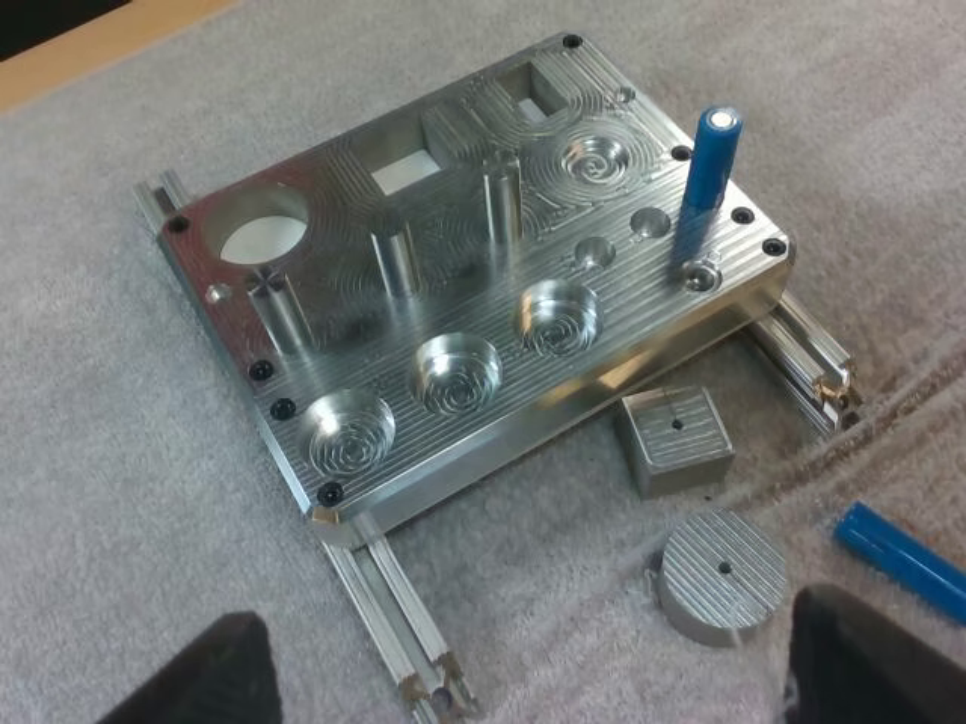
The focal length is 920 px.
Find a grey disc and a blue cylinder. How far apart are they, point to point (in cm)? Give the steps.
Grey disc: at (722, 581), depth: about 37.0 cm
Blue cylinder: at (719, 124), depth: about 39.0 cm
Offset across the image: about 18.9 cm
Depth offset = 39.0 - 37.0 = 2.0 cm
Distance = sqrt(offset across the image^2 + depth offset^2) = sqrt(18.9^2 + 2.0^2) = 19.0 cm
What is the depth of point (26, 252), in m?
0.508
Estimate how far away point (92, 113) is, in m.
0.559
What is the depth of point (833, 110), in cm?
53.0
